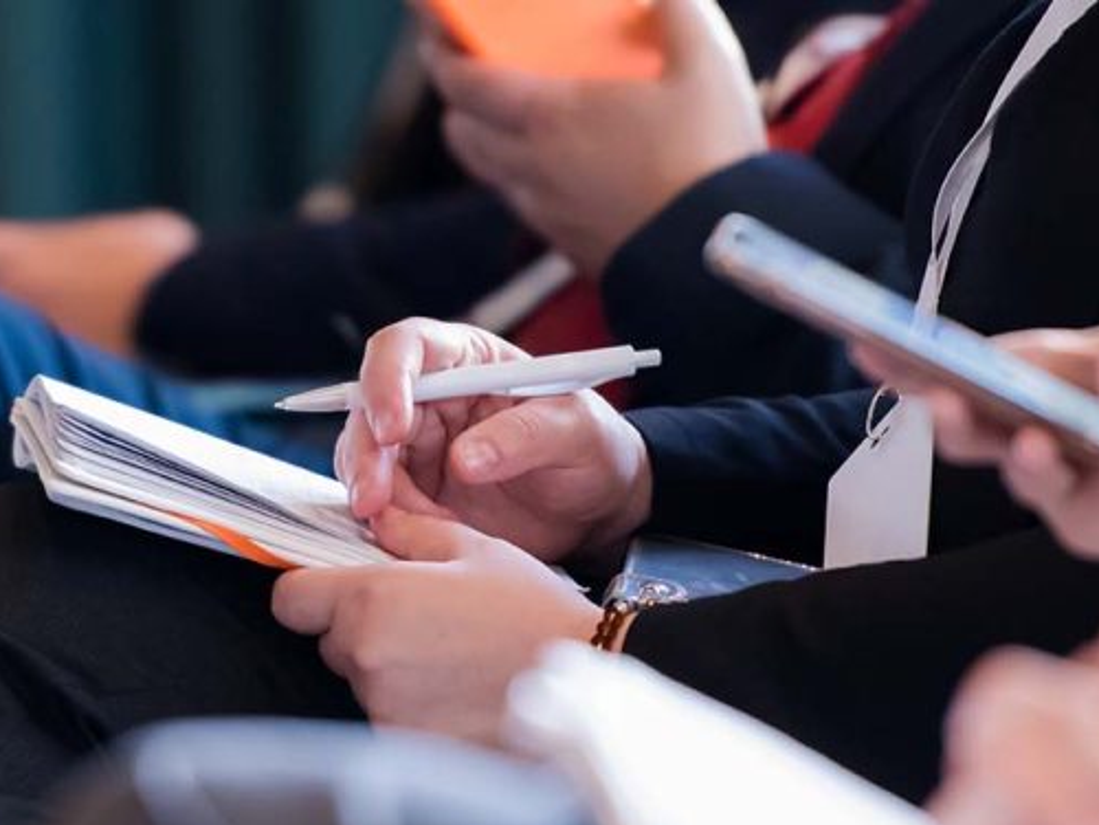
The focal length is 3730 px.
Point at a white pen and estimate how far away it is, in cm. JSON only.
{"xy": [495, 379], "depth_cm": 140.8}
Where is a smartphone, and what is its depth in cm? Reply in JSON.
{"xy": [906, 333], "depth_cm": 110.0}
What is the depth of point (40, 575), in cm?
137.6
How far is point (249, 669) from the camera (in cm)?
138.2
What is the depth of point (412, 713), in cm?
133.0
